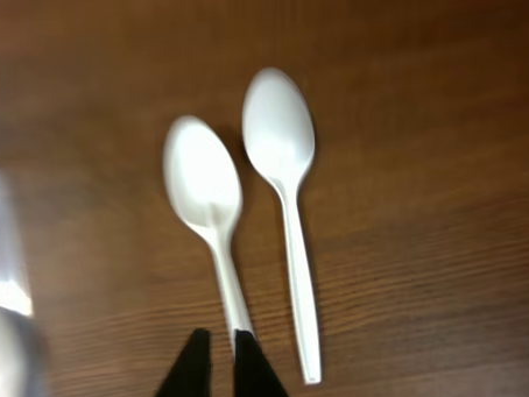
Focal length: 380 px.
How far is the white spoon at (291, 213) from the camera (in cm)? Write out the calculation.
Real size ≈ 16.9 cm
Edges: (267, 68), (319, 381)
Size in the image = √((319 - 267)² + (381 - 68)²) = 317 px
Distance = focal length · real size / size in the image = 380 · 16.9 / 317 = 20.3 cm
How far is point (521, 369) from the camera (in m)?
0.191
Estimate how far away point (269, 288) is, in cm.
20.2
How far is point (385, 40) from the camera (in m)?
0.201
